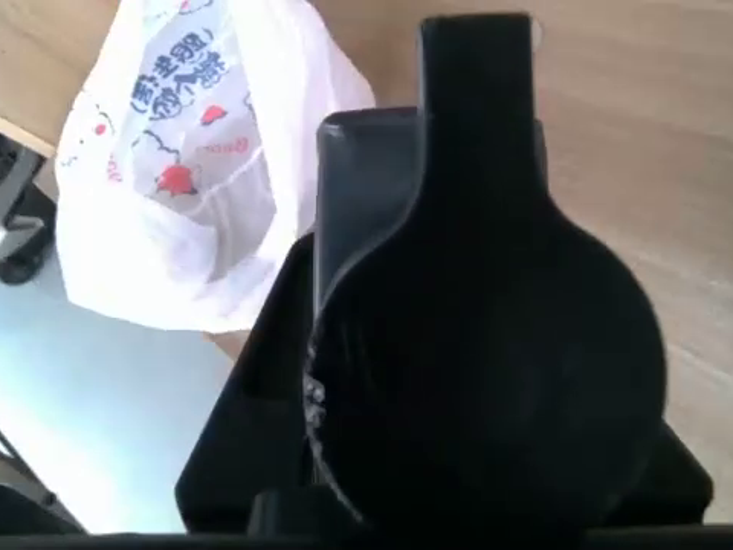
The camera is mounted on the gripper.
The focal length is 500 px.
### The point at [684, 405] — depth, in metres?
0.327 m

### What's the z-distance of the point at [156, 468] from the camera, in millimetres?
1345 mm

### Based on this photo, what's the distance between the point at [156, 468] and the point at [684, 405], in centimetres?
135.3 cm

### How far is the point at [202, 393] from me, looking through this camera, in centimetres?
136.6 cm

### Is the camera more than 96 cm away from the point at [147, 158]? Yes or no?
No

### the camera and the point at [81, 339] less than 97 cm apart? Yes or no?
No

